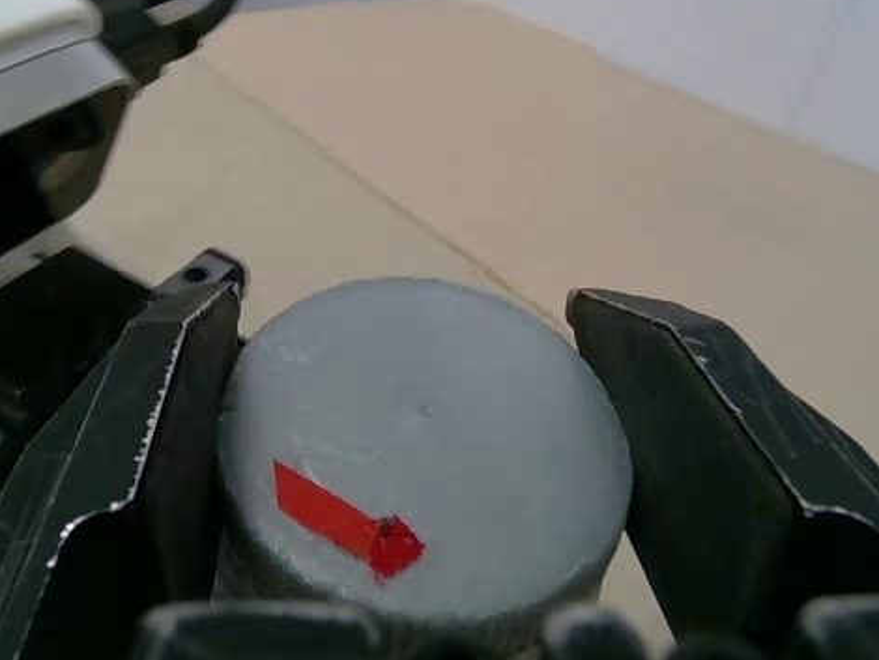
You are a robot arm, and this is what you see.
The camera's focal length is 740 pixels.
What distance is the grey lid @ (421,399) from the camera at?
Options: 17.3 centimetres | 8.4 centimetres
8.4 centimetres
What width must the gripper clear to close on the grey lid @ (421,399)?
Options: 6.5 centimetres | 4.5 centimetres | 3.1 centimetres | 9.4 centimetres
4.5 centimetres
